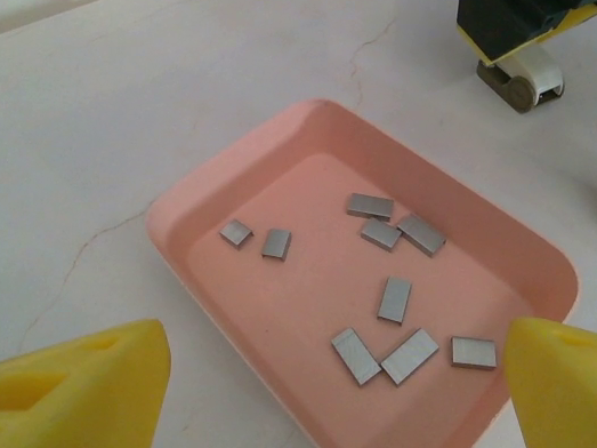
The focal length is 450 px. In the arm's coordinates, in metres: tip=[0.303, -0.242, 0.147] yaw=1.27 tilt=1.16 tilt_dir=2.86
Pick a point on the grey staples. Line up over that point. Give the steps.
Grey staples: pixel (395, 298)
Going straight down, the gripper lands: below the image
Offset right in the image ≈ 0.024 m
Offset up in the image ≈ 0.067 m
Image right, in the arm's axes = (cos(yaw), sin(yaw)) = (cos(1.27), sin(1.27)) = (0.296, 0.955)
Image up, in the arm's axes = (-sin(yaw), cos(yaw)) = (-0.955, 0.296)
Move = offset right × image right + offset up × image up = 0.024 × (0.296, 0.955) + 0.067 × (-0.955, 0.296) = (-0.057, 0.043) m
Target = tip + move = (0.303, -0.242) + (-0.057, 0.043) = (0.246, -0.199) m
Distance to move = √((-0.057)² + 0.043²) = 0.071 m
Lined up before moving (within 0.02 m)? 0.071 ≥ 0.02, so no
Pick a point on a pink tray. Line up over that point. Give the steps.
Pink tray: pixel (192, 222)
Going straight down, the gripper lands: below the image
Offset right in the image ≈ -0.086 m
Offset up in the image ≈ 0.113 m
Image right, in the arm's axes = (cos(yaw), sin(yaw)) = (cos(1.27), sin(1.27)) = (0.296, 0.955)
Image up, in the arm's axes = (-sin(yaw), cos(yaw)) = (-0.955, 0.296)
Move = offset right × image right + offset up × image up = -0.086 × (0.296, 0.955) + 0.113 × (-0.955, 0.296) = (-0.133, -0.049) m
Target = tip + move = (0.303, -0.242) + (-0.133, -0.049) = (0.170, -0.291) m
Distance to move = √((-0.133)² + (-0.049)²) = 0.142 m
Lined up before moving (within 0.02 m)? 0.142 ≥ 0.02, so no
